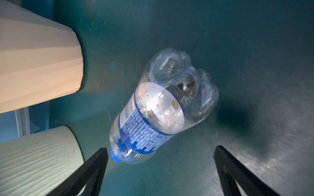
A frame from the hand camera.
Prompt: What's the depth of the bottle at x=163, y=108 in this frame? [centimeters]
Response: The depth is 8.1 centimeters.

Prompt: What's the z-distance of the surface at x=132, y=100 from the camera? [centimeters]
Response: About 10.1 centimeters from the camera.

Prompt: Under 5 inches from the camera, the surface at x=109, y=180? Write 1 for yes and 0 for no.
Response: 0

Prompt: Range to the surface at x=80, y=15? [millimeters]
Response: The depth is 237 millimeters.

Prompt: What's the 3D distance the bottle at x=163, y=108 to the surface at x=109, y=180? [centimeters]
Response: Best guess: 28.0 centimeters.

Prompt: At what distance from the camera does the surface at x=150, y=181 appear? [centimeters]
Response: 17.8 centimeters or so.

